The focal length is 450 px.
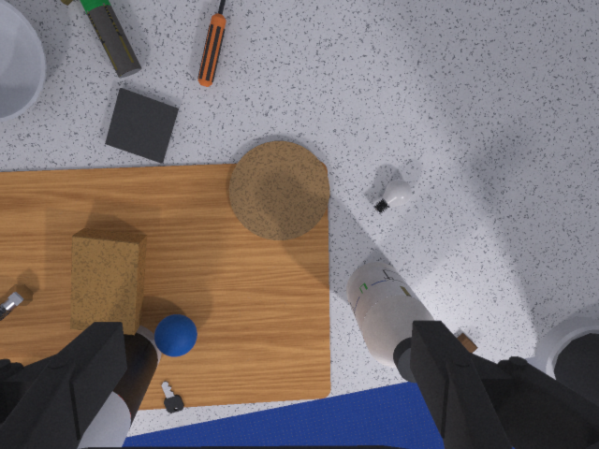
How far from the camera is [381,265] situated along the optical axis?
44.5 centimetres

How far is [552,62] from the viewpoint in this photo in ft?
1.367

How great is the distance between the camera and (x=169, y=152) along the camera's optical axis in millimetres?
415

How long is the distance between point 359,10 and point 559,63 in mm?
191

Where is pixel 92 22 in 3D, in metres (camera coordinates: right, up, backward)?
(-0.169, 0.164, -0.370)

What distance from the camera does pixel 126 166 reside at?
41.6 cm

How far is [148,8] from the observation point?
0.385 m

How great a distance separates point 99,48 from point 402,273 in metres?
0.349

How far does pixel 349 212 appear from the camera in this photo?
1.442 ft

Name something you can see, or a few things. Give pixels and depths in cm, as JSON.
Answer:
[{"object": "box", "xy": [108, 279], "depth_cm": 40.9}, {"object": "screwdriver", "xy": [212, 48], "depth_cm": 38.4}, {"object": "coaster", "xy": [279, 190], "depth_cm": 42.3}, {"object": "bulb", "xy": [394, 195], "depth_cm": 41.5}, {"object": "battery", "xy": [111, 36], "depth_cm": 37.0}, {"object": "bottle", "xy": [386, 313], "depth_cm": 35.5}]

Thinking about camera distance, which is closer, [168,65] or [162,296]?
[168,65]

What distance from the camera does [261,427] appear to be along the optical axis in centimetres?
150.1

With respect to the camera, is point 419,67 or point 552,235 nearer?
point 419,67

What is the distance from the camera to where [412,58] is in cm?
40.8

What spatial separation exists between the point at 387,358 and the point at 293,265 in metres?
0.137

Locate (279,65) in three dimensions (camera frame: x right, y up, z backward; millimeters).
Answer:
(-18, 142, -403)

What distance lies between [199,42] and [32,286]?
27.9cm

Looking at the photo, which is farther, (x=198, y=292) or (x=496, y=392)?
(x=198, y=292)
